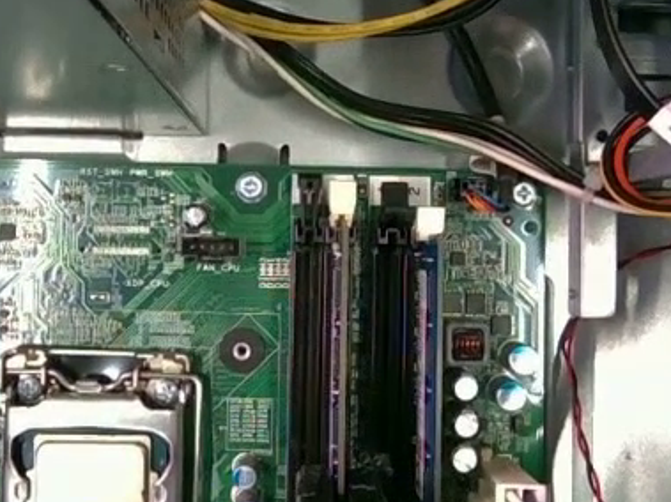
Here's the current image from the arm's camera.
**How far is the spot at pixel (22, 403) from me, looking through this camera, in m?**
Approximately 0.179 m

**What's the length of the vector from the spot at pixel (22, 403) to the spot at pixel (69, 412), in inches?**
Approximately 0.5 in

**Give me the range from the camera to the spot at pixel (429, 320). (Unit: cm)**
Approximately 16.4 cm

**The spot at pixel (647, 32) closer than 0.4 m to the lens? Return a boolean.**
True

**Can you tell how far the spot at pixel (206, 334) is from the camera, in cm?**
Approximately 18.6 cm

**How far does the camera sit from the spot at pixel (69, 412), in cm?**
Approximately 17.9 cm

